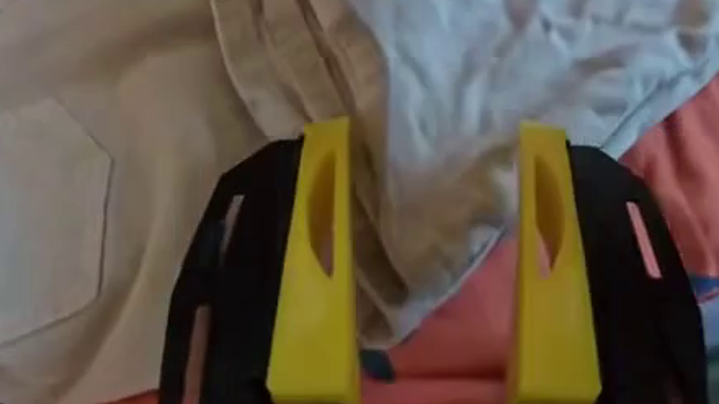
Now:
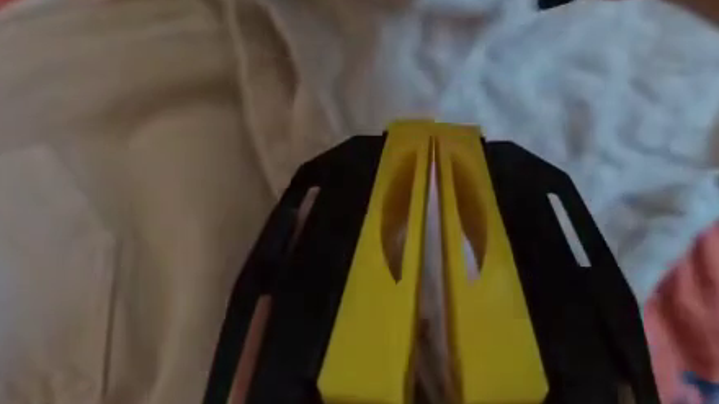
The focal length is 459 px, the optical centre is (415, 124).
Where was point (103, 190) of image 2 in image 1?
[100, 121]
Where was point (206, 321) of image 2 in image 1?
[187, 219]
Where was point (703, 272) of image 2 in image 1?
[683, 161]
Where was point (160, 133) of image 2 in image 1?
[146, 69]
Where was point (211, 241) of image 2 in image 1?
[190, 151]
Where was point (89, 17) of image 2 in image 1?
out of view
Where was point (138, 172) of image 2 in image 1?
[128, 103]
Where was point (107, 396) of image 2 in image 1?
[103, 290]
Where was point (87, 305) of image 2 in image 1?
[87, 214]
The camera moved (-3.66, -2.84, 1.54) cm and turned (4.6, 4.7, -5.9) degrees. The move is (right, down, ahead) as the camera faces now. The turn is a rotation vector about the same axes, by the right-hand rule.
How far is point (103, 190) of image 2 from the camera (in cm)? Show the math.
In image 1: (100, 121)
Lens distortion: too large to triangulate
Depth: about 15.1 cm
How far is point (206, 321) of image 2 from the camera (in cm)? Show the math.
In image 1: (187, 219)
Lens distortion: too large to triangulate
Depth: about 14.4 cm
